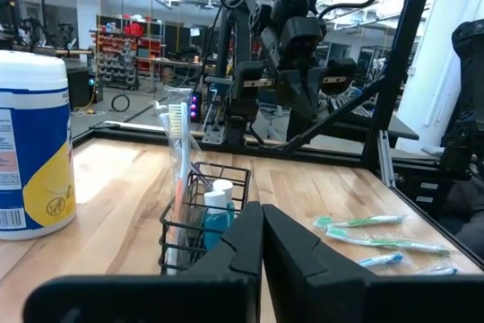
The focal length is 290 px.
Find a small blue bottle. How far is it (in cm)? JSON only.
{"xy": [217, 220], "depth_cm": 31.5}
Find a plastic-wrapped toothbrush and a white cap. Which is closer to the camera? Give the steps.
Plastic-wrapped toothbrush: at (334, 232), depth ≈ 46.3 cm
White cap: at (215, 197), depth ≈ 32.0 cm
Depths: 32.0 < 46.3
Answer: white cap
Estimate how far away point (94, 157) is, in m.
0.635
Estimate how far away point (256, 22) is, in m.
0.510
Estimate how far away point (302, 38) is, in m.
0.405
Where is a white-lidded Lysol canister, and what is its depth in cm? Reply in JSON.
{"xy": [10, 91], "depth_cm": 29.9}
